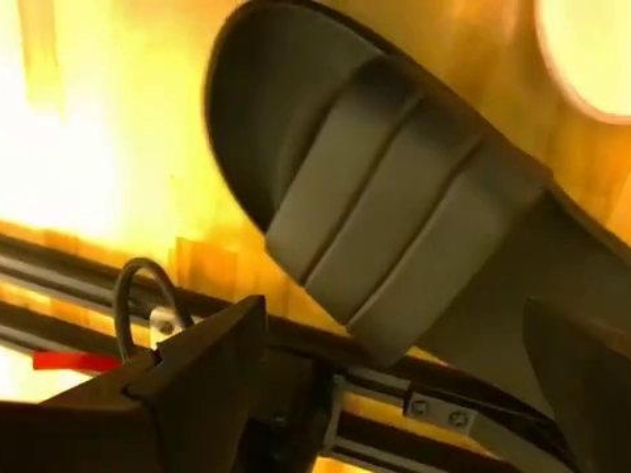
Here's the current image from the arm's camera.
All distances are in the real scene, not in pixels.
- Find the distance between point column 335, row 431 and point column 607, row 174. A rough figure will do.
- Just about 207 millimetres.
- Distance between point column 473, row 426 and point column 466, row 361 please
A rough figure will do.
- Close to 43 millimetres.
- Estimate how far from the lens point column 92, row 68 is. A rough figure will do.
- The depth is 261 millimetres.
